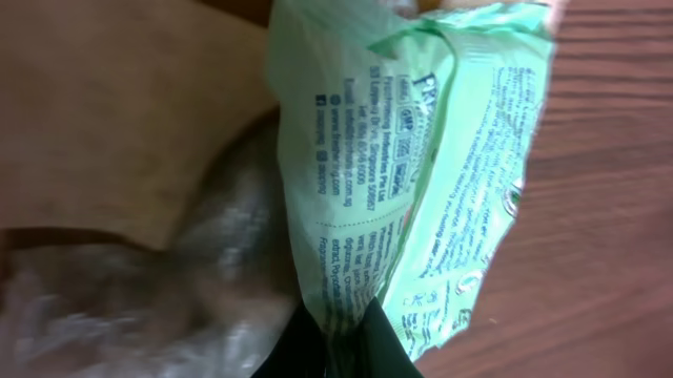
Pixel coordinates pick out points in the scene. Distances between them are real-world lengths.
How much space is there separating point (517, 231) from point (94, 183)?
155mm

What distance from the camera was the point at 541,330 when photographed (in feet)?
0.61

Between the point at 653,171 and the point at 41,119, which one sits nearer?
the point at 41,119

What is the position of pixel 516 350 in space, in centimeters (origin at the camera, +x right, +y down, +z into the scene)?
(10.0, 9.0, 18.9)

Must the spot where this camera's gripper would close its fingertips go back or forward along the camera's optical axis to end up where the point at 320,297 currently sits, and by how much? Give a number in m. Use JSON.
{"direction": "back", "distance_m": 0.019}

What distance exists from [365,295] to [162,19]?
0.266 feet

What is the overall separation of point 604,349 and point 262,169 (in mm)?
248

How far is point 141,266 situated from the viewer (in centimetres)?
10.6

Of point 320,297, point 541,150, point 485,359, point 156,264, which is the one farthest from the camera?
point 485,359

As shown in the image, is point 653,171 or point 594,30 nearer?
point 594,30

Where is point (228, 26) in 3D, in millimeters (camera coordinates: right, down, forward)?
(-27, -41, 85)

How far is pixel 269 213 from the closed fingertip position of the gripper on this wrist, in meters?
0.04

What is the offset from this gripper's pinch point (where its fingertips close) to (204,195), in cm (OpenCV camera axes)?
(-3.9, -3.2, 0.6)

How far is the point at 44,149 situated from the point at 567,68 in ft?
0.52

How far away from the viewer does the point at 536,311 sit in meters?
0.18

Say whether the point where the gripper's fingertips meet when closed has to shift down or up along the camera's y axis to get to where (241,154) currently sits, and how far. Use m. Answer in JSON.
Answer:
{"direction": "up", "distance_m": 0.044}

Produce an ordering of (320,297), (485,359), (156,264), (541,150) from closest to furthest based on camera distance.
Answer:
(320,297) < (156,264) < (541,150) < (485,359)

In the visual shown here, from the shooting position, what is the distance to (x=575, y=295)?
7.03 inches

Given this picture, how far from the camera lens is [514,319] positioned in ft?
0.57

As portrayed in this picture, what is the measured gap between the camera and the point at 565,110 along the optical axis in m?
0.12

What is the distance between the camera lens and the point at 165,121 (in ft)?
0.30

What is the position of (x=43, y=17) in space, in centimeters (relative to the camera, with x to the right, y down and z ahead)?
(-6.5, -3.8, 7.5)

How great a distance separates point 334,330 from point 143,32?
3.27 inches

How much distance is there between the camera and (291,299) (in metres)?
0.12

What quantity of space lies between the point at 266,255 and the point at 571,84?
119mm

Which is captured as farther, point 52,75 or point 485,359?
point 485,359

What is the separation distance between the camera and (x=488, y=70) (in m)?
0.09
